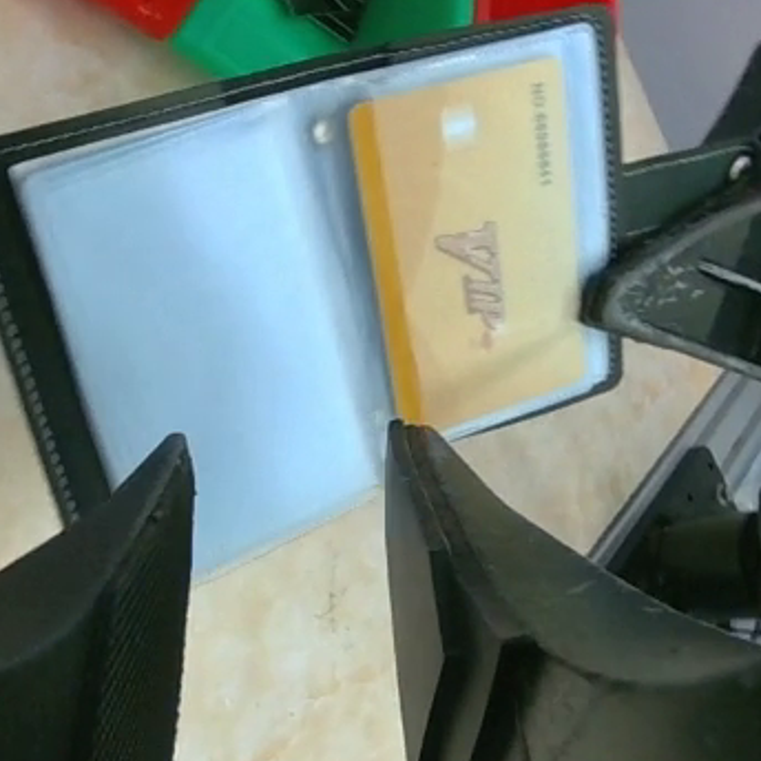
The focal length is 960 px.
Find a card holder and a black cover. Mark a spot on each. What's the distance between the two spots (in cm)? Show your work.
Card holder: pixel (167, 224), depth ≈ 20.0 cm
Black cover: pixel (9, 275), depth ≈ 18.8 cm
Gap across the image ≈ 3.1 cm
Depth gap = 20.0 - 18.8 = 1.2 cm
Total distance = √(gap across the image² + depth gap²) = √(3.1² + 1.2²) = 3.3 cm
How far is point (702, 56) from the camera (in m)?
0.75
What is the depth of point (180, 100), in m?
0.20
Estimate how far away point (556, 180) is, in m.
0.23
